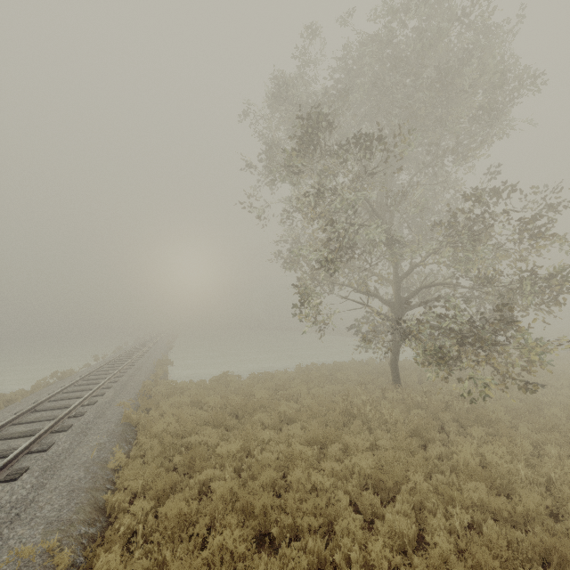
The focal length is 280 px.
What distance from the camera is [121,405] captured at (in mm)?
11438

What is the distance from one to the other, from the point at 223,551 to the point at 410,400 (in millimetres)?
8478

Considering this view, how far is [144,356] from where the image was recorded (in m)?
25.2

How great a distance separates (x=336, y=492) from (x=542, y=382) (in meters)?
13.1

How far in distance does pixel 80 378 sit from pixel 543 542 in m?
19.1

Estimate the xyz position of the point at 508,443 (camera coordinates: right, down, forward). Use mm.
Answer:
(5615, 3985, 7145)

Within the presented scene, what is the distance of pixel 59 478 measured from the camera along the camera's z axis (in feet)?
21.0

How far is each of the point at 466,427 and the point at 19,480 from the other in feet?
39.2

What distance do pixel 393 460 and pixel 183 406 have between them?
27.2 ft

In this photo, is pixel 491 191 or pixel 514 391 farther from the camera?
pixel 514 391

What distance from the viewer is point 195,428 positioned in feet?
30.7

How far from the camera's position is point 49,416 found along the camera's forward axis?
10.0 meters

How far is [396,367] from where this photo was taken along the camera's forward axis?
1333cm

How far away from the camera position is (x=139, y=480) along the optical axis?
6.63 m

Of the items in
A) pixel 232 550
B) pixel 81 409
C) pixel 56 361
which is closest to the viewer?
pixel 232 550

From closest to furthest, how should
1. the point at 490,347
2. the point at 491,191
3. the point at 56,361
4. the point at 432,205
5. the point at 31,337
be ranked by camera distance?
1. the point at 490,347
2. the point at 491,191
3. the point at 432,205
4. the point at 56,361
5. the point at 31,337

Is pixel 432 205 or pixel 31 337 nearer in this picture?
pixel 432 205

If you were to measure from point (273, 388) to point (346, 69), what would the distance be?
15331 millimetres

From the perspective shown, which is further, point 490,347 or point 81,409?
point 81,409

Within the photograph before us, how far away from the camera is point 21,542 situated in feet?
15.0

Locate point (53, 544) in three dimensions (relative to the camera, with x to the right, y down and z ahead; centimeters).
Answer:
(-349, 392, 430)
